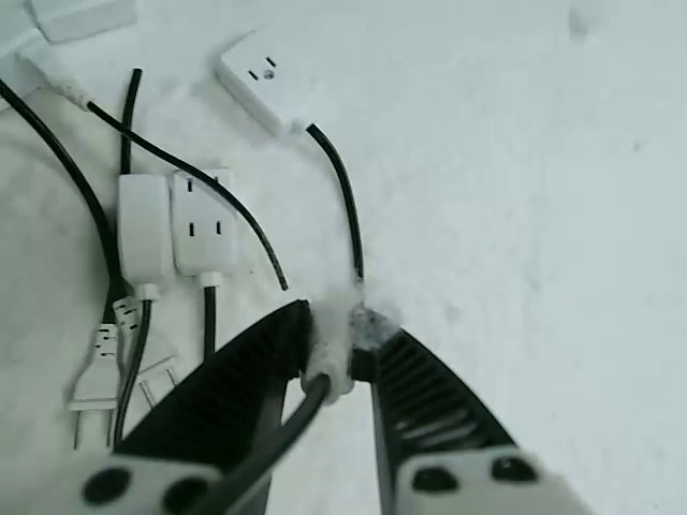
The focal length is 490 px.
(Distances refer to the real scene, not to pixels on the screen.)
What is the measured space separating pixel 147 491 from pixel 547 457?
0.22 meters

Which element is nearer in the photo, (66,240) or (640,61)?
(66,240)

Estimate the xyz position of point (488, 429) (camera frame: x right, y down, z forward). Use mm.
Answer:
(27, 32, 87)

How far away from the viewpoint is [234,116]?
0.862 feet

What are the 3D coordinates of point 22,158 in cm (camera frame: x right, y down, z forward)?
(-15.6, -4.6, 24.2)

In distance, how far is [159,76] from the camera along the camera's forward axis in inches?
10.33

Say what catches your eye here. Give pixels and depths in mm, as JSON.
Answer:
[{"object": "square white outlet", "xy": [259, 73], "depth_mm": 250}, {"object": "matte white table", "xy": [537, 161], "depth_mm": 283}, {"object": "small white plug", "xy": [330, 348], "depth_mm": 120}, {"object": "thin black lead", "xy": [349, 206], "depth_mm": 257}, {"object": "plain white block", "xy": [145, 225], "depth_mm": 216}, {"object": "oblong outlet", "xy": [205, 220], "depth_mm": 227}]

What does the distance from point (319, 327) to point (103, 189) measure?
0.17 metres

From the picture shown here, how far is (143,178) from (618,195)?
0.852 feet

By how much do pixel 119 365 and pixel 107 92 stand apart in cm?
14.1

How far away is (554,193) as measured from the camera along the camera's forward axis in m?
0.28

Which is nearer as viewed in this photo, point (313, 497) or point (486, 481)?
point (486, 481)

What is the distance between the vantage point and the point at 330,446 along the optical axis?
22.8cm

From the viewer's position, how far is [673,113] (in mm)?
306

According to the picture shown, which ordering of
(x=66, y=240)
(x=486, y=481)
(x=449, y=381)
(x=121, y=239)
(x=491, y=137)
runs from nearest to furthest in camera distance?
(x=486, y=481) → (x=449, y=381) → (x=121, y=239) → (x=66, y=240) → (x=491, y=137)

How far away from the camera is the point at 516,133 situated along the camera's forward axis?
28.6 cm

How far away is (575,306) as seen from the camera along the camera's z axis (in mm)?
264

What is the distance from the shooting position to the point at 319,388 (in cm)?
11.0
